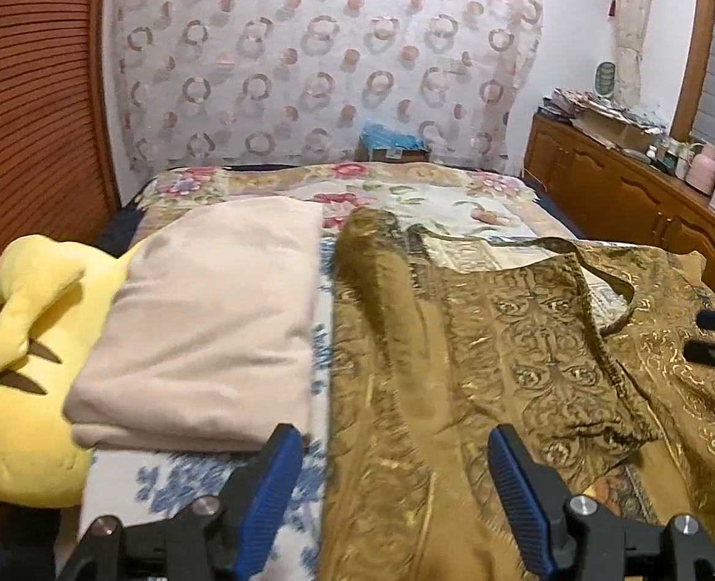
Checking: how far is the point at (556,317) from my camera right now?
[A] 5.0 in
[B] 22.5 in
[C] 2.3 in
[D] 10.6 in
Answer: D
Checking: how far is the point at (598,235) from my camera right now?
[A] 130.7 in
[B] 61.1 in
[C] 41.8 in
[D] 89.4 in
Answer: B
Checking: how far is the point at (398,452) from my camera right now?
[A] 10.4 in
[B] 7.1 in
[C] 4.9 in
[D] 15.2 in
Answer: B
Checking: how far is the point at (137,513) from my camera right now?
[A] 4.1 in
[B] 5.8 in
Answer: B
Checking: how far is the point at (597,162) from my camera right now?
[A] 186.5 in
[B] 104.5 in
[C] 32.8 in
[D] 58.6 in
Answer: D
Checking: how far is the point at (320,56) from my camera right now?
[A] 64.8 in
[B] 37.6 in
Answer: A
